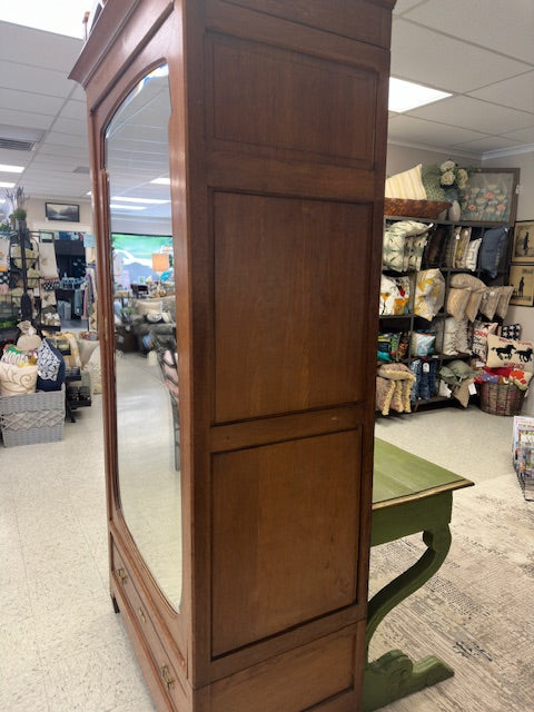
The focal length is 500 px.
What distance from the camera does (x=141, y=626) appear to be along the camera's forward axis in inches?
72.3

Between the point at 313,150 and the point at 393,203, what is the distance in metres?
3.80

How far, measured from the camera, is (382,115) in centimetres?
128

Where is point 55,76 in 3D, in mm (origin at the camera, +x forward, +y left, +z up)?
(3785, 1610, 2126)

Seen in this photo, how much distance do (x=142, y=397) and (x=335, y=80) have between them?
4.11ft

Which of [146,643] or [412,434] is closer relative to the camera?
[146,643]

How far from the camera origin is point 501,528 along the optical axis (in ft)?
10.1

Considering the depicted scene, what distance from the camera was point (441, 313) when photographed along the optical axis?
5.45m

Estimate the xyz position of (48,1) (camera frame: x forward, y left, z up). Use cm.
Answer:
(273, 120, 194)

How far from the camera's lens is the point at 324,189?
1228 mm

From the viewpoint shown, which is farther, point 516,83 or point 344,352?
point 516,83

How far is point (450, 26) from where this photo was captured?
2.86m

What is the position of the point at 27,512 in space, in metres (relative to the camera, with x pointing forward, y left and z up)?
(3.15, 1.52, -0.99)

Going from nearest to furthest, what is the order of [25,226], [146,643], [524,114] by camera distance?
[146,643]
[524,114]
[25,226]

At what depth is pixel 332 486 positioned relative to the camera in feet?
4.62

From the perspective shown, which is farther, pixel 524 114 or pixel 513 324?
pixel 513 324

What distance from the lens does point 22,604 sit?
2.32 m

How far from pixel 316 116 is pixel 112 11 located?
66 centimetres

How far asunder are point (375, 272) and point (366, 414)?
0.40 metres

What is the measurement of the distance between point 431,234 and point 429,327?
1015mm

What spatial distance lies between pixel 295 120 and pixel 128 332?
107cm

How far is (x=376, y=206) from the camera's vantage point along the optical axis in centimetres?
132

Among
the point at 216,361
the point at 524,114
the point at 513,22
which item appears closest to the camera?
the point at 216,361
